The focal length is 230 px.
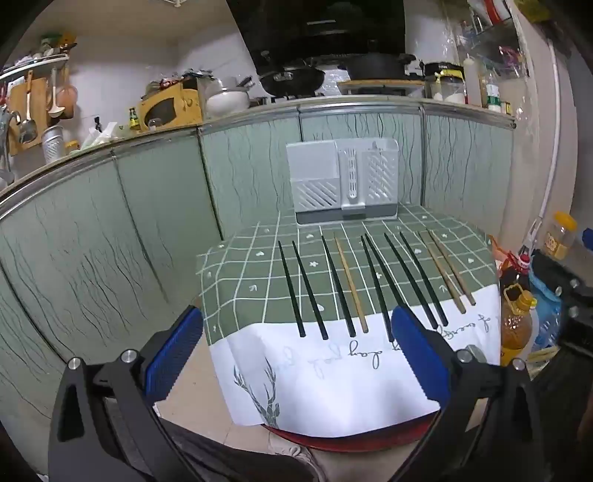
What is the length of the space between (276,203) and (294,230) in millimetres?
459

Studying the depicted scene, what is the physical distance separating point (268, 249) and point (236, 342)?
203mm

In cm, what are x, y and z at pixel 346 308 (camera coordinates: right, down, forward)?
(6.6, 8.3, 29.0)

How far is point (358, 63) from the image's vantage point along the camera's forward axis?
29.93 inches

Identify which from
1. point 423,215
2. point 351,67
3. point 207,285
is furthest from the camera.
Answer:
point 351,67

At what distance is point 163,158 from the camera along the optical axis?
2.240 feet

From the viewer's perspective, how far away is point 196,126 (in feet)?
2.718

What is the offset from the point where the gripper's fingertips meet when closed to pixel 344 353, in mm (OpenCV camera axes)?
(52, 83, 96)

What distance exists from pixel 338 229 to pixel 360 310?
9.22 inches

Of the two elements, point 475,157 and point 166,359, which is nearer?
point 166,359

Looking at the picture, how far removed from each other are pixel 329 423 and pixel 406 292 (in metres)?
0.206

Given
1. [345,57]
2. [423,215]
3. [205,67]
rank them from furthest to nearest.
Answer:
[205,67]
[345,57]
[423,215]

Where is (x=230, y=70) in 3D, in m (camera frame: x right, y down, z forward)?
(-0.439, -1.162, 1.141)

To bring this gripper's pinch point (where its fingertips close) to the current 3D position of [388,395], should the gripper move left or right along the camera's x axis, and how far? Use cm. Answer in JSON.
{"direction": "right", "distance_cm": 8.9}

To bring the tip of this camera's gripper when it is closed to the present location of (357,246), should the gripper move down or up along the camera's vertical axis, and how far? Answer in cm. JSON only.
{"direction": "up", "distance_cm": 3.3}

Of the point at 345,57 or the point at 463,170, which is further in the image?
the point at 345,57

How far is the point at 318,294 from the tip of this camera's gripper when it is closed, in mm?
196

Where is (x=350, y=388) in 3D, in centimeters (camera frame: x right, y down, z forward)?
(5.3, 14.0, 18.8)

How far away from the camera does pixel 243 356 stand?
0.279 m

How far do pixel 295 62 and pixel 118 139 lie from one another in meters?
0.857

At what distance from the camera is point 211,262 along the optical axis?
0.425m

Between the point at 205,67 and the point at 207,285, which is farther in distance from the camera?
the point at 205,67

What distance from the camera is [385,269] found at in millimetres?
345

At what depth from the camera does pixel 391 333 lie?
241 mm

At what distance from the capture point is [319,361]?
0.222 m

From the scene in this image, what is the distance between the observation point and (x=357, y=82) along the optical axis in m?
0.753

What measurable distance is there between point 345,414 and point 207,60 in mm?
1861
